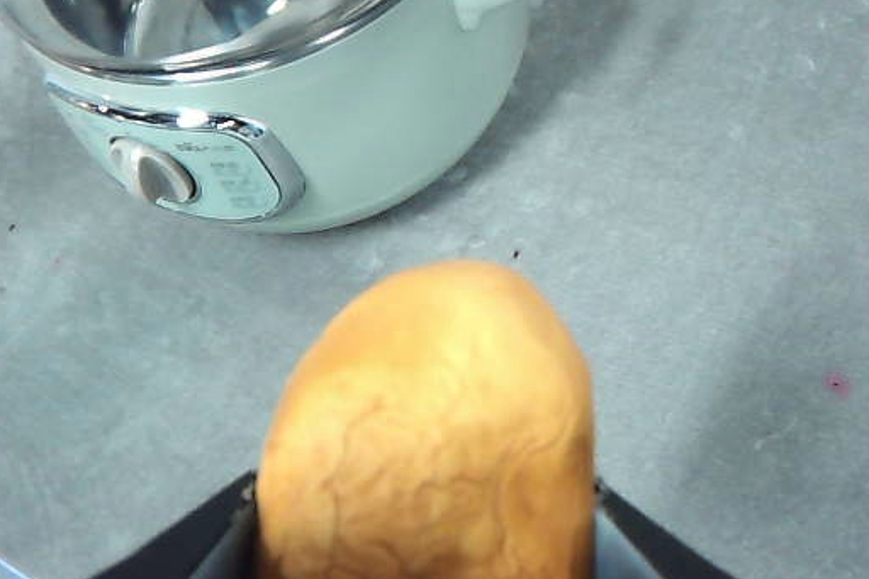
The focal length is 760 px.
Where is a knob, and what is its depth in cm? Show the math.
Position in the image: (148, 170)
Edges: (109, 153), (192, 194)
Apparent size = √((192 - 109)² + (194 - 153)²) = 93 px
Actual size ≈ 4.2 cm
Distance from the camera = focal length × actual size / apparent size = 760 × 4.2 / 93 = 34.3 cm
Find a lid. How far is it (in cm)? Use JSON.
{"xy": [102, 4], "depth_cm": 38.5}
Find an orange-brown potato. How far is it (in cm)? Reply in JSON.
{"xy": [426, 498], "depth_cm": 9.5}
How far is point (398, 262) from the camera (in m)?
0.40
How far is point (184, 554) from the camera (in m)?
0.10
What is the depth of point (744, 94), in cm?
40.4
